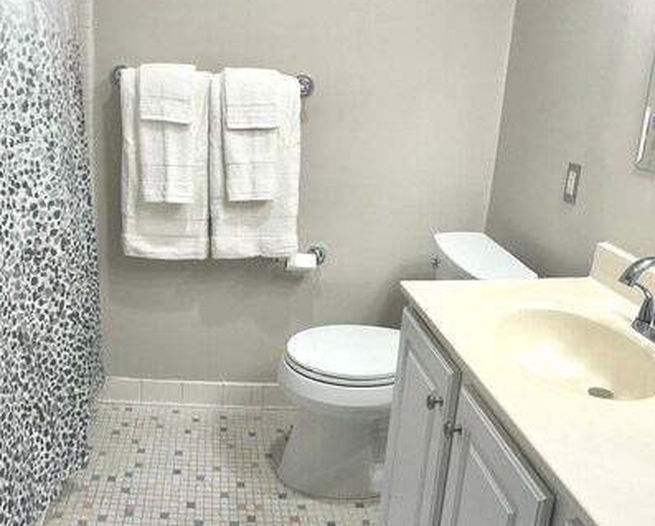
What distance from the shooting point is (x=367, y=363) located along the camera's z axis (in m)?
2.12

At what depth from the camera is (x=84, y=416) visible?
7.14ft

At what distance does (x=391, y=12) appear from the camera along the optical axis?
7.71 feet

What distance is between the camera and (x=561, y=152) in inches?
79.5

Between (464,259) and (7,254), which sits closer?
(7,254)

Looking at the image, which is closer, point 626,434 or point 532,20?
point 626,434

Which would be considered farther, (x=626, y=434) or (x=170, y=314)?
(x=170, y=314)

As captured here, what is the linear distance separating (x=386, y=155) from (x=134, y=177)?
0.86 m

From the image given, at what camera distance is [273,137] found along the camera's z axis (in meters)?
2.31

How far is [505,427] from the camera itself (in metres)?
1.15

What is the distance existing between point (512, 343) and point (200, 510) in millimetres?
1180

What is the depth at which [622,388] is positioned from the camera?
1.42 m

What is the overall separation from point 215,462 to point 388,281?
897 millimetres

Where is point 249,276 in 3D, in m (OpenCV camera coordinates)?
(-0.28, 0.05, 2.58)

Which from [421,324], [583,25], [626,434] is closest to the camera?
[626,434]

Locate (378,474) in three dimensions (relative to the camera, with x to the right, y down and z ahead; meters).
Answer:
(0.17, 0.68, 2.24)

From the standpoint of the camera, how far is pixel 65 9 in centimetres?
203

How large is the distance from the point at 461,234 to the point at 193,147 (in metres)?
0.94

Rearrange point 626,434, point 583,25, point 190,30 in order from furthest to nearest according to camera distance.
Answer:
point 190,30 > point 583,25 > point 626,434

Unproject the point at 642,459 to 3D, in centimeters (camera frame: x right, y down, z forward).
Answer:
(46, 29, 99)

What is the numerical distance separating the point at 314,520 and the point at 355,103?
1.38 metres

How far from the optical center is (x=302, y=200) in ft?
8.25

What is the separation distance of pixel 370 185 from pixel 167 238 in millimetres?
732
